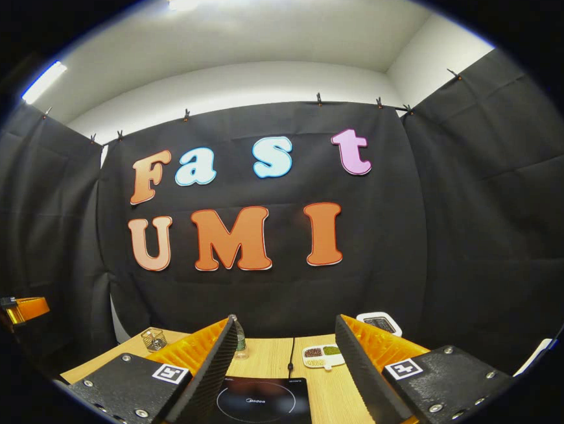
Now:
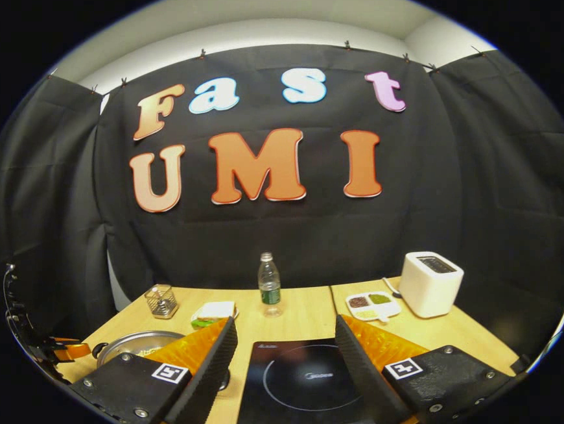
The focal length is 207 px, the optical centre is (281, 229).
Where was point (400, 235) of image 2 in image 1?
[361, 295]
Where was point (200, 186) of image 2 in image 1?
[186, 254]
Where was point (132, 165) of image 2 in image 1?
[130, 227]
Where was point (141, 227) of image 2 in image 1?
[139, 279]
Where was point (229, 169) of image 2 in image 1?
[208, 242]
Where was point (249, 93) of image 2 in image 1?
[225, 166]
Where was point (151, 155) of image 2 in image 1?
[145, 221]
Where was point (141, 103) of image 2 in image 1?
[135, 166]
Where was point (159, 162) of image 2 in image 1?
[152, 228]
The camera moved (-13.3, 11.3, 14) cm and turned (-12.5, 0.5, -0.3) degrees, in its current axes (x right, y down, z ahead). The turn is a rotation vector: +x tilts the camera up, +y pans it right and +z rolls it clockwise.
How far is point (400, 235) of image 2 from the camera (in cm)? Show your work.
Same point in image 1: (361, 295)
Lens distortion: too large to triangulate
Depth ≈ 73.2 cm
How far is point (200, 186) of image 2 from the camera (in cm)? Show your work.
Same point in image 1: (186, 254)
Lens distortion: too large to triangulate
Depth ≈ 72.1 cm
